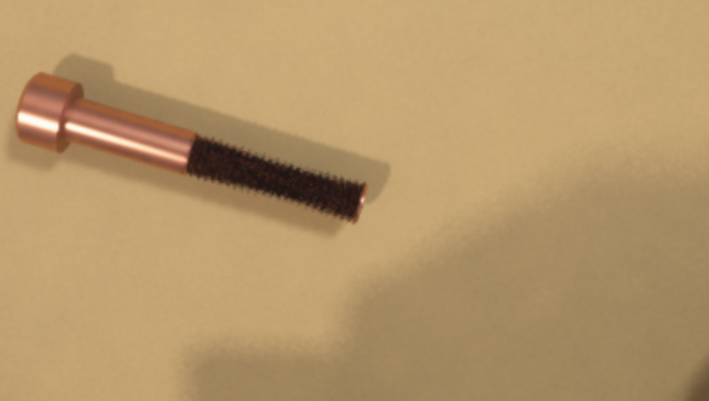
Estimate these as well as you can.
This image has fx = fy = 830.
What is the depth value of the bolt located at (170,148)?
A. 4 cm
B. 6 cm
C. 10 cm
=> C. 10 cm
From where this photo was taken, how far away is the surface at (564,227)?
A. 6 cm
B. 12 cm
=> B. 12 cm
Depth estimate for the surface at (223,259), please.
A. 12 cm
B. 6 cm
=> A. 12 cm
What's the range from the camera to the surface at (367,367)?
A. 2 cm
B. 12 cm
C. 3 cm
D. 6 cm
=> B. 12 cm
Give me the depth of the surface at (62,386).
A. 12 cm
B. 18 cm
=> A. 12 cm
